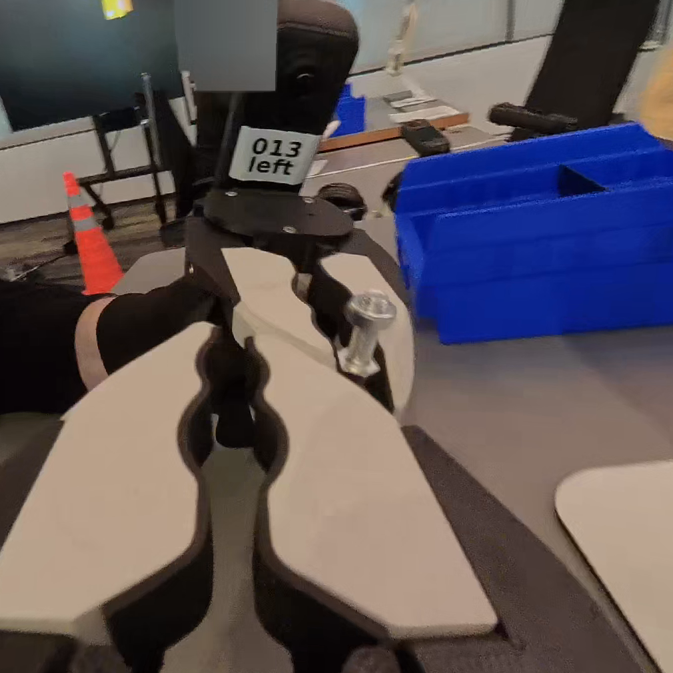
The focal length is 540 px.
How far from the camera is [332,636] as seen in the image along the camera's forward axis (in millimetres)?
68

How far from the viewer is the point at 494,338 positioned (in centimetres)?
42.4

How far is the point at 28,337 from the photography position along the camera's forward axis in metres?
0.352

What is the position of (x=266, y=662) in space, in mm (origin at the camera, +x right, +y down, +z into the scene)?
(-29, 130, 204)

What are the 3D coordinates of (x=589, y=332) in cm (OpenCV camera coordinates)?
(17.0, 0.0, 42.2)

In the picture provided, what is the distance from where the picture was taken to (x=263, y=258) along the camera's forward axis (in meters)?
0.221

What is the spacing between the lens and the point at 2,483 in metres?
0.073

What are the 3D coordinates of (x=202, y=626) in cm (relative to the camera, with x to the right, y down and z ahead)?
(-5.9, 12.7, 21.9)

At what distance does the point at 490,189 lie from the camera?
56.5cm

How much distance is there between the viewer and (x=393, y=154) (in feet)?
5.470

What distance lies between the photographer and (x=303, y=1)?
0.225 meters

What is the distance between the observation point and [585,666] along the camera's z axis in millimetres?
65
